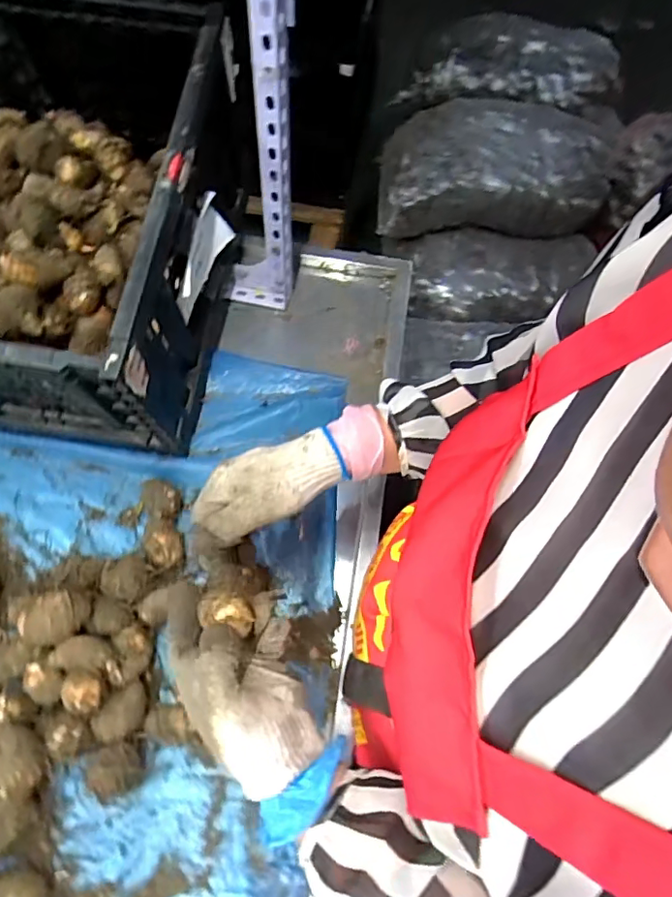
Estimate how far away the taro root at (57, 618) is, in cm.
50.0
